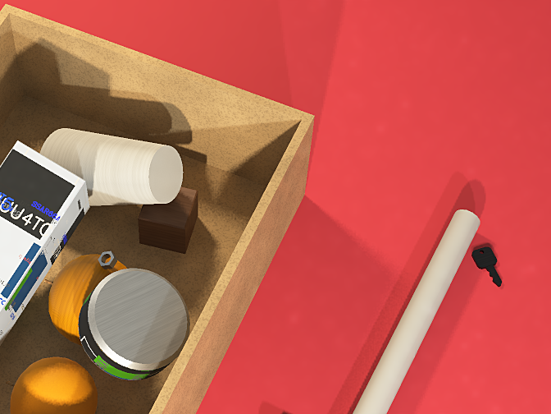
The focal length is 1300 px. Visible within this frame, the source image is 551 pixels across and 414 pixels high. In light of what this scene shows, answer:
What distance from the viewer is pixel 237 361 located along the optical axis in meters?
1.110

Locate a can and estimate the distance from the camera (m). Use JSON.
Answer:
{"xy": [134, 324], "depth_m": 1.013}

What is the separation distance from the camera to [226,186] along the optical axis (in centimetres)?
120.6

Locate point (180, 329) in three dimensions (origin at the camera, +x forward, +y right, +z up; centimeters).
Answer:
(102.8, -7.5, -9.7)

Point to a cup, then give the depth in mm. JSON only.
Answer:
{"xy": [117, 167], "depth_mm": 1103}

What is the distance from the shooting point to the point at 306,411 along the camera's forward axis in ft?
3.567

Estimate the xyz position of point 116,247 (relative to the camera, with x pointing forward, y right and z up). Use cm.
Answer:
(116.3, -14.3, -3.6)

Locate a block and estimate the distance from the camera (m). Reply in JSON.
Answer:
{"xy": [170, 222], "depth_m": 1.130}

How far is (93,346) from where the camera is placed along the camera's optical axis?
1.004m

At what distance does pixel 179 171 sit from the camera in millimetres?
1127

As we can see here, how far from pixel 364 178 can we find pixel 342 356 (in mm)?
190

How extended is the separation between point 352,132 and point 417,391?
27.6 cm

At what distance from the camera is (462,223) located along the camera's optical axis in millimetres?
1170

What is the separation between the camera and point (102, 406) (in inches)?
42.40

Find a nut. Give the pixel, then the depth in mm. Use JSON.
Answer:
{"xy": [104, 258], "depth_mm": 1065}

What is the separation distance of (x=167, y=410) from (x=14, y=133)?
15.00 inches

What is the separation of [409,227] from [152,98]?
0.864 ft

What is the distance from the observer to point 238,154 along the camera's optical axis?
1.187 metres
